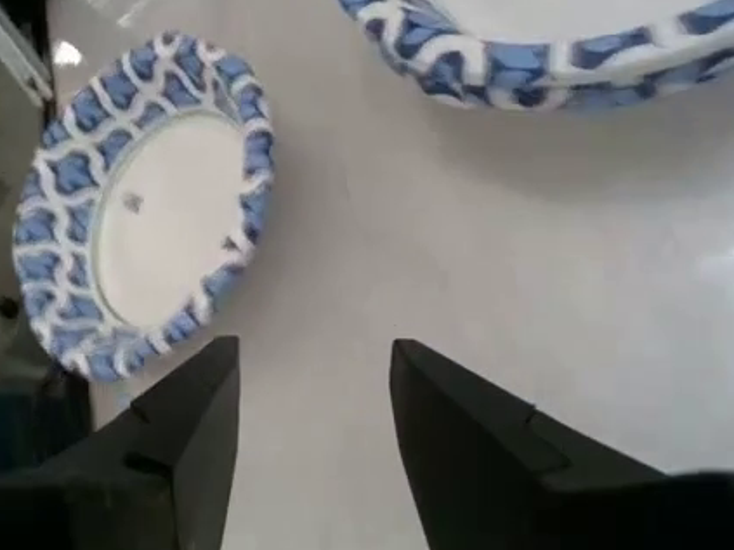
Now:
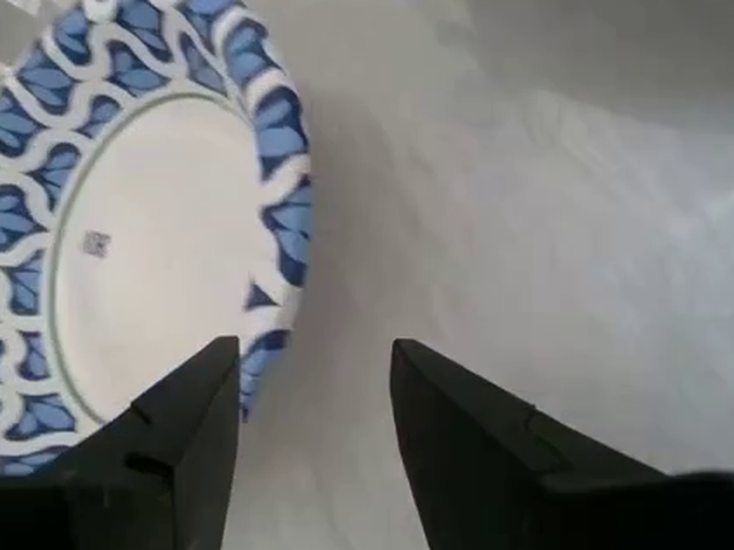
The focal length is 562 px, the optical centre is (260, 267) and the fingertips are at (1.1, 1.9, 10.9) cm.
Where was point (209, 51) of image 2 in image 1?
[228, 94]
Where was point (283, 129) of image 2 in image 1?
[260, 153]
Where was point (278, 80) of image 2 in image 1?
[263, 125]
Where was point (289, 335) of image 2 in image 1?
[245, 270]
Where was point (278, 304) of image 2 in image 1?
[241, 251]
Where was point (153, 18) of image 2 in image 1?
[198, 66]
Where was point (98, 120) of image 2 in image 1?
[148, 117]
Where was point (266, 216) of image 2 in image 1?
[241, 200]
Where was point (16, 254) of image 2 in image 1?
[76, 199]
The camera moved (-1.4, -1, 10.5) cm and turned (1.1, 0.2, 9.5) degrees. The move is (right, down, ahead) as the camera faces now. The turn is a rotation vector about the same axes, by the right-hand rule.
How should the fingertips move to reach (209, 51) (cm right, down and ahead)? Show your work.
In image 1: (228, 94)
Lens distortion: small
Without the rotation = (228, 94) rotated by (-1.1, -0.2, -9.5) degrees = (199, 113)
Parallax in y = 113 − 51 = 62 px
Pixels from centre = 113 − 267 = -154 px
Depth = (focal length × move down − pixels from centre × move ahead) ÷ parallax = (562 × (-1) − (-154) × 10.5) ÷ 62 = (-562 − (-1617)) ÷ 62 = 1055 ÷ 62 = 17.0 cm
Right of the camera = (x − centre x) × depth ÷ focal length = (209 − 260) × 17.0 ÷ 562 = -1.5 cm
Down from the camera = (y − centre y) × depth ÷ focal length = (51 − 267) × 17.0 ÷ 562 = -6.5 cm
Offset = (right, down, depth) − fingertips = (-1.5, -6.5, 17.0) − (1.1, 1.9, 10.9) = (-2.6, -8.4, 6.1) cm
Would closing now pinch that exact spot? no
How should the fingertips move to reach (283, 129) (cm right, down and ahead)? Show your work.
In image 1: (260, 153)
Lens distortion: small
Without the rotation = (260, 153) rotated by (-1.1, -0.2, -9.5) degrees = (240, 166)
Parallax in x = 240 − 283 = -43 px
Pixels from centre = 240 − 260 = -20 px
Depth = (focal length × move right − pixels from centre × move ahead) ÷ parallax = (562 × (-1.4) − (-20) × 10.5) ÷ (-43) = (-786.8 − (-210)) ÷ (-43) = -576.8 ÷ (-43) = 13.4 cm
Right of the camera = (x − centre x) × depth ÷ focal length = (283 − 260) × 13.4 ÷ 562 = 0.5 cm
Down from the camera = (y − centre y) × depth ÷ focal length = (129 − 267) × 13.4 ÷ 562 = -3.3 cm
Offset = (right, down, depth) − fingertips = (0.5, -3.3, 13.4) − (1.1, 1.9, 10.9) = (-0.6, -5.2, 2.5) cm
Would closing now pinch that exact spot? no
